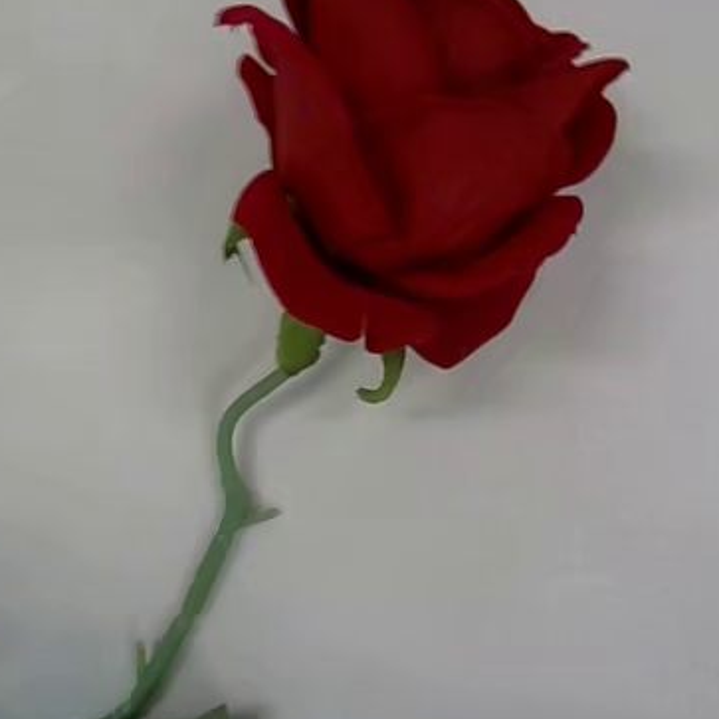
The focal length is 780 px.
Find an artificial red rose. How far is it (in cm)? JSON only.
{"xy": [420, 151], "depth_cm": 13.7}
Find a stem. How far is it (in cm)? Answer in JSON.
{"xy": [240, 508], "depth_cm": 22.0}
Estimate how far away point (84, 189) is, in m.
0.215
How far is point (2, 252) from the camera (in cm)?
22.3
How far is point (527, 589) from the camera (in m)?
0.209
